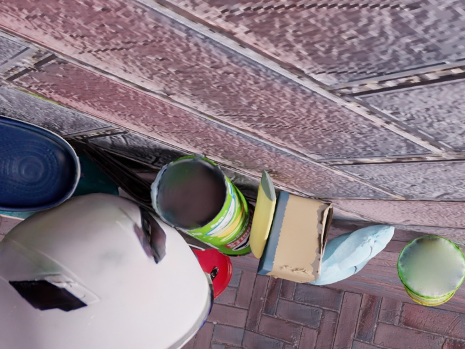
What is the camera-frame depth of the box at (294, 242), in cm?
65.8
